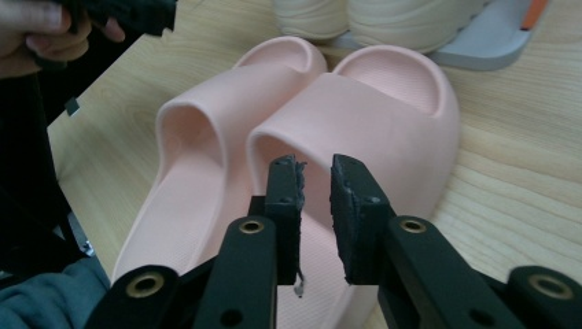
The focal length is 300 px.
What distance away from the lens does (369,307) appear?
0.549 ft

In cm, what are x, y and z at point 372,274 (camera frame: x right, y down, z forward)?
(2.2, 3.0, 8.0)

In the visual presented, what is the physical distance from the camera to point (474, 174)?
0.185 meters

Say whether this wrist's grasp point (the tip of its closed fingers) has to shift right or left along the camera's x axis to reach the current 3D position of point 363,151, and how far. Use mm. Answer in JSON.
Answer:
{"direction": "right", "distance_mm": 28}

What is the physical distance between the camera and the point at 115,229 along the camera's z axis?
0.940ft

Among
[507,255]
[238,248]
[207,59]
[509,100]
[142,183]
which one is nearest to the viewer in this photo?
[238,248]

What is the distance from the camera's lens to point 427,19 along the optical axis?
20.3cm

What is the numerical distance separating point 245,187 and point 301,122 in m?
0.082

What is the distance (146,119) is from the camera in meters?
0.365

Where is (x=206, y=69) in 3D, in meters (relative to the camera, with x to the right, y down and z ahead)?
(-0.104, -0.118, 0.371)

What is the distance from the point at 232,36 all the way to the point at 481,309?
15.86 inches

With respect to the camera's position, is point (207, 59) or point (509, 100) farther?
point (207, 59)

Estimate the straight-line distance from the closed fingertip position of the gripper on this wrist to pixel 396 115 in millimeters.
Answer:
83

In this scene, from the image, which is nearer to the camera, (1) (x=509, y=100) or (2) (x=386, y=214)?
(2) (x=386, y=214)

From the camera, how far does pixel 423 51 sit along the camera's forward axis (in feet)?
0.728

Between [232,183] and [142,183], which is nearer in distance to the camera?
[232,183]

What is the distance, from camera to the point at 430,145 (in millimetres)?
170

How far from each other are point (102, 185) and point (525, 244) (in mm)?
379

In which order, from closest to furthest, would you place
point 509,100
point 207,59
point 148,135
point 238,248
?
point 238,248 → point 509,100 → point 148,135 → point 207,59

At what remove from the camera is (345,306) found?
0.512 ft

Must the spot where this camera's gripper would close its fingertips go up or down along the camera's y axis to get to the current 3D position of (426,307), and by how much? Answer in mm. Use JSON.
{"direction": "down", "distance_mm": 19}

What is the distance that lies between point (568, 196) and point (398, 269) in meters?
0.159

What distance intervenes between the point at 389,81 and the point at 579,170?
0.120m

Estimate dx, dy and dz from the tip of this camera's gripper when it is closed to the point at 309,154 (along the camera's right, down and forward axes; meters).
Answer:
(0.000, -0.011, 0.032)

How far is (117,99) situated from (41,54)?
0.638 feet

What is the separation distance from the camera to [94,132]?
40.0 cm

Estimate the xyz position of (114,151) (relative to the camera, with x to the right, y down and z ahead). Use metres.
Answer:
(-0.212, -0.015, 0.358)
